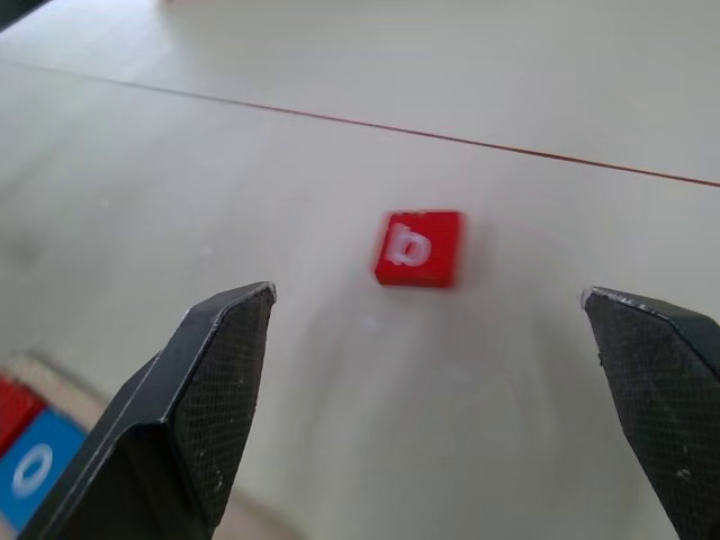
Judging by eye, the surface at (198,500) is 6.3 cm from the camera.
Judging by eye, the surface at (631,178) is 15.6 cm from the camera.
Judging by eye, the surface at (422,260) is 14.7 cm from the camera.
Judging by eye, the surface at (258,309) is 9.2 cm from the camera.
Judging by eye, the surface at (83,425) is 14.6 cm from the camera.
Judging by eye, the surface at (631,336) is 8.2 cm from the camera.
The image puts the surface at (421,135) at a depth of 19.8 cm.
